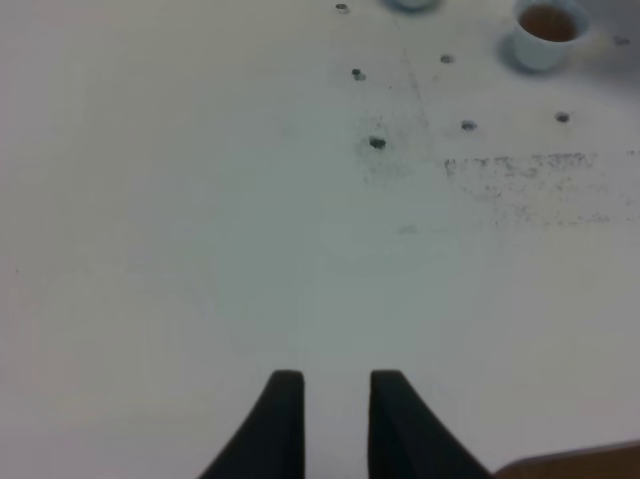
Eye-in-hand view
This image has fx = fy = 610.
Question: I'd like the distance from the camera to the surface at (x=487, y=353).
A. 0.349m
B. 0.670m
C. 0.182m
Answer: A

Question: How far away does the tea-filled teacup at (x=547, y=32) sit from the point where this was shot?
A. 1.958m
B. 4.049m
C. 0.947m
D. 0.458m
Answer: D

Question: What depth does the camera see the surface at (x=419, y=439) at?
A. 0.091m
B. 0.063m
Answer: A

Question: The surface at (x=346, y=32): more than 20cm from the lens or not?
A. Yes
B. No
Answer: A

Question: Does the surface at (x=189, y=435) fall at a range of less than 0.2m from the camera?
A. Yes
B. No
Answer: B

